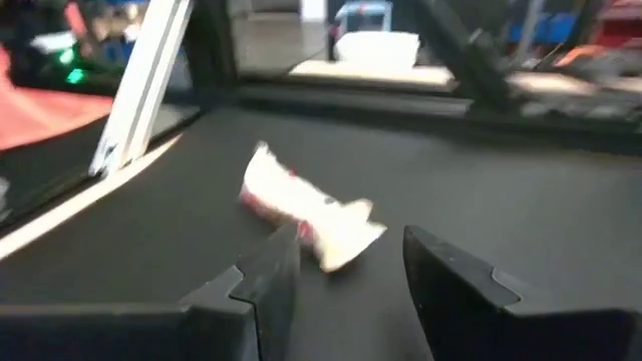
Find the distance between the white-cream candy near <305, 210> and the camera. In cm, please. 13.3 cm
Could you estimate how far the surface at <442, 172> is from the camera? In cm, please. 17.7 cm
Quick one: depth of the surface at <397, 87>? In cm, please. 25.6 cm
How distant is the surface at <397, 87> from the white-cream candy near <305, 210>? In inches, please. 6.4 in
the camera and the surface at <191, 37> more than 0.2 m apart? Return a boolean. true
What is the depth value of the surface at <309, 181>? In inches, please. 6.9 in
